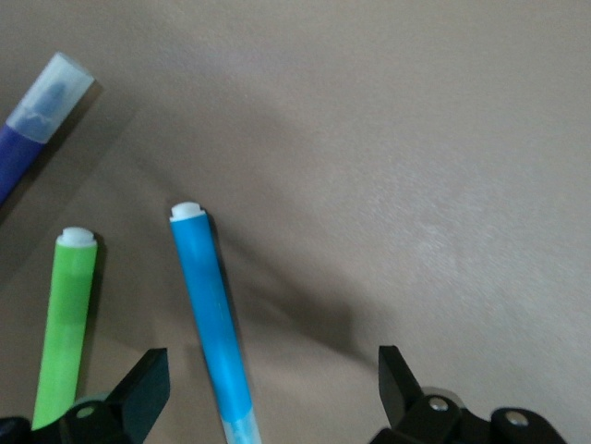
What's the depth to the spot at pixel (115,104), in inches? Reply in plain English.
The distance between the lens and the spot at pixel (115,104) is 5.8 in.
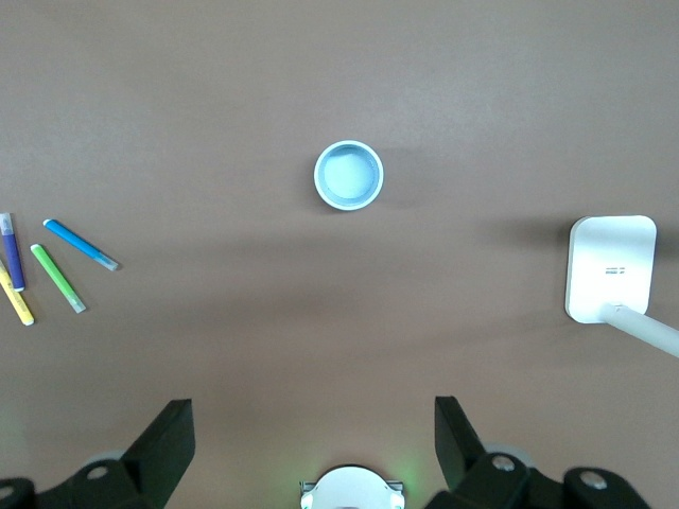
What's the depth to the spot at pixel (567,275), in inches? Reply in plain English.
The distance between the lens and the spot at pixel (567,275) is 25.1 in.
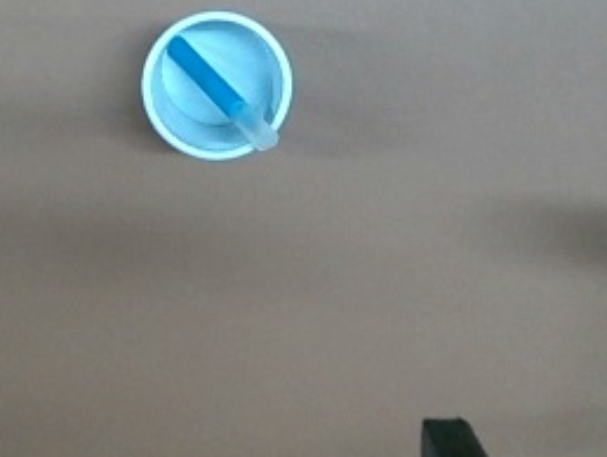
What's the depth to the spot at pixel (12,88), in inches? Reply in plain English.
The distance between the lens and the spot at pixel (12,88) is 24.5 in.
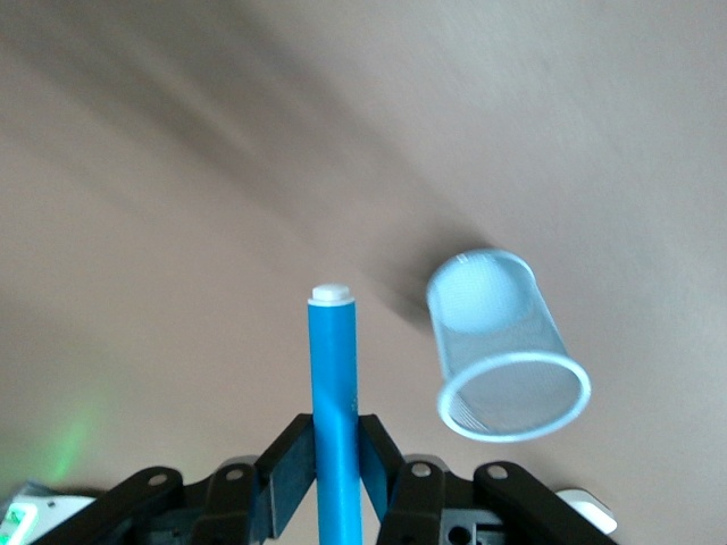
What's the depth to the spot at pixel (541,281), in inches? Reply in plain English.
The distance between the lens and the spot at pixel (541,281) is 12.7 in.
